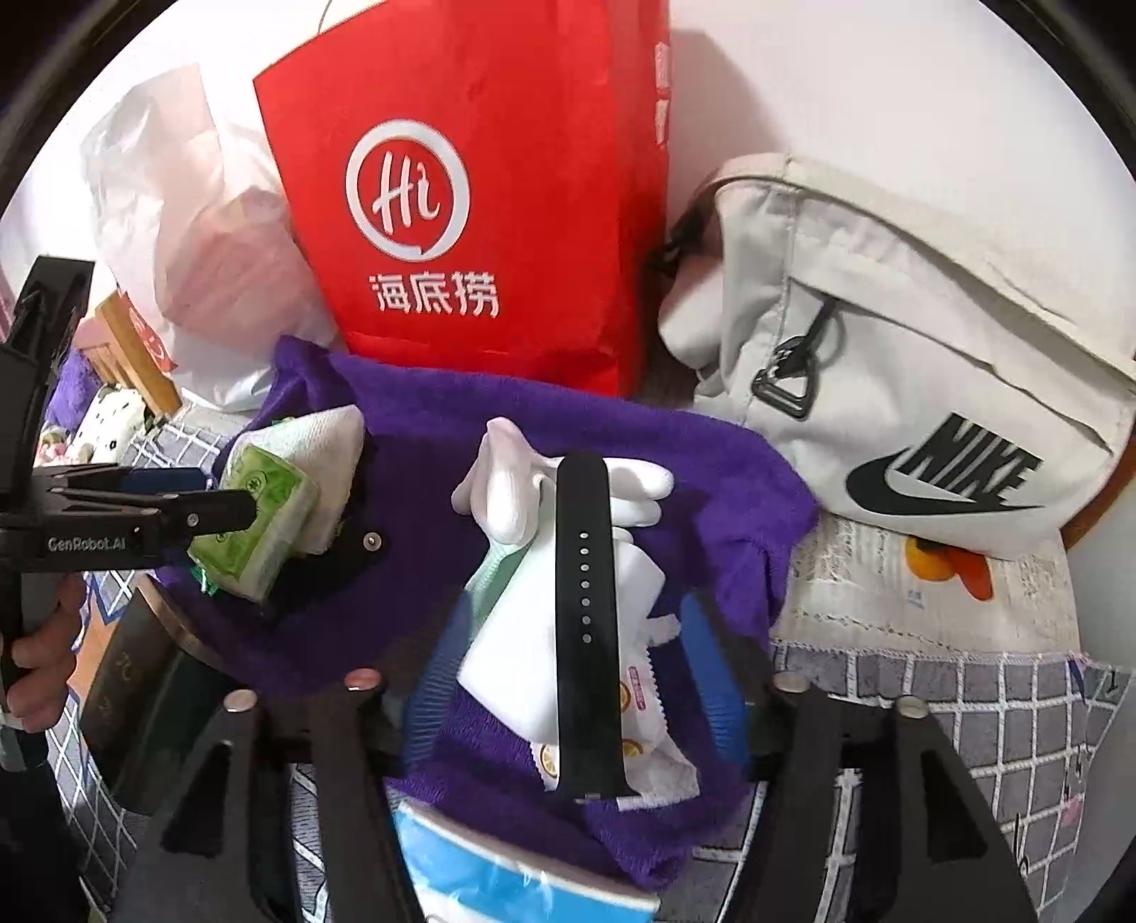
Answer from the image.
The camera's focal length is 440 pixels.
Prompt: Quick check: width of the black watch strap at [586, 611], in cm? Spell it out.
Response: Two centimetres

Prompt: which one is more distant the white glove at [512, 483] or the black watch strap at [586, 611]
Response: The white glove

